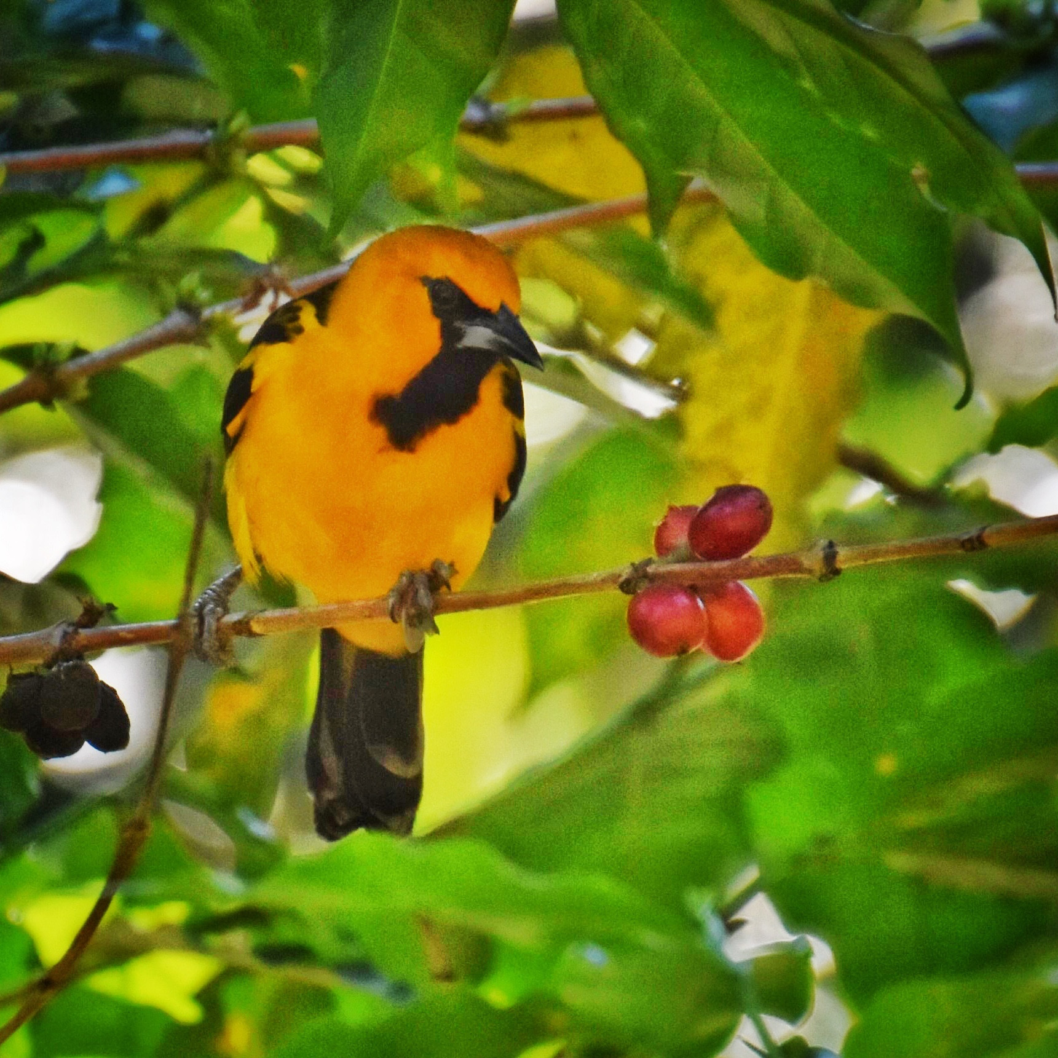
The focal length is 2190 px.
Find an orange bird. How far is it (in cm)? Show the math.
Position in the image: (378, 485)
Edge pixels: (341, 836), (409, 231)
Apparent size = √((409 − 341)² + (836 − 231)²) = 609 px
Physical size ≈ 15.5 cm
Distance from the camera = focal length × physical size / apparent size = 2190 × 15.5 / 609 = 55.7 cm
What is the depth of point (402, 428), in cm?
54.9
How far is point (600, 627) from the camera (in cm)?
55.8
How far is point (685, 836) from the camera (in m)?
0.52
